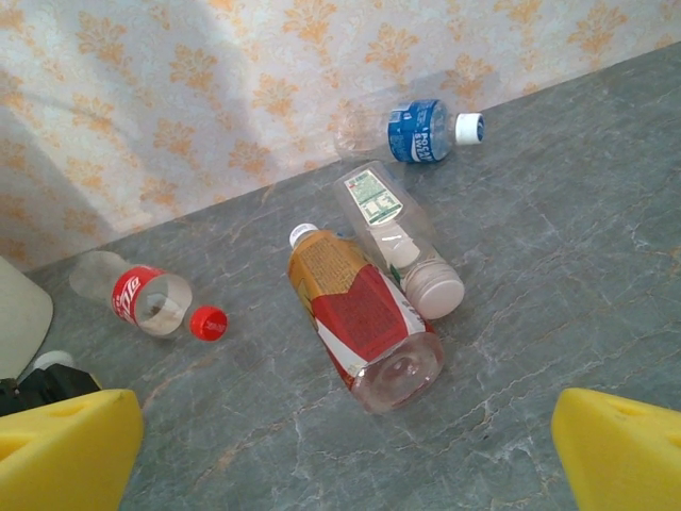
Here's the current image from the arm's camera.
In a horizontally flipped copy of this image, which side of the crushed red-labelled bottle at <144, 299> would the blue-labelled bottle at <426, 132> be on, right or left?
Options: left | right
left
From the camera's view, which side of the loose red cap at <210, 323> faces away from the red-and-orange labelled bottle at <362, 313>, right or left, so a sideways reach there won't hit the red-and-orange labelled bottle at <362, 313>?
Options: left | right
left
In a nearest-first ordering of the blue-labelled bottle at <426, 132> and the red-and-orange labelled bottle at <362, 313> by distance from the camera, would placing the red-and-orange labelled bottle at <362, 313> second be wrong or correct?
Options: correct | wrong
wrong
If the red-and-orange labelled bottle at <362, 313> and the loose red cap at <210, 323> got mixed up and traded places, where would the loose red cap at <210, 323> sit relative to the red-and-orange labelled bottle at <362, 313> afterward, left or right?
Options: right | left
right
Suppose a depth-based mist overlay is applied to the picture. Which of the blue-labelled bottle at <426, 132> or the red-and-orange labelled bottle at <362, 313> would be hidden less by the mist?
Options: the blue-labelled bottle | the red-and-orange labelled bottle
the red-and-orange labelled bottle
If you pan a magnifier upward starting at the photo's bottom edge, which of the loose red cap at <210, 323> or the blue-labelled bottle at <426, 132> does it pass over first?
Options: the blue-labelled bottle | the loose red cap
the loose red cap
